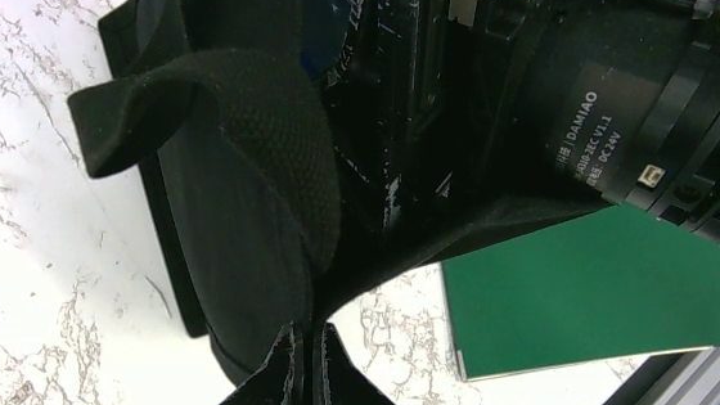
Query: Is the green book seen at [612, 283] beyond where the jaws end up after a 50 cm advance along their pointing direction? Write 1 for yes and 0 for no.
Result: 0
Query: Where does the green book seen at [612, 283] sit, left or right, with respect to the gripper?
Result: Right
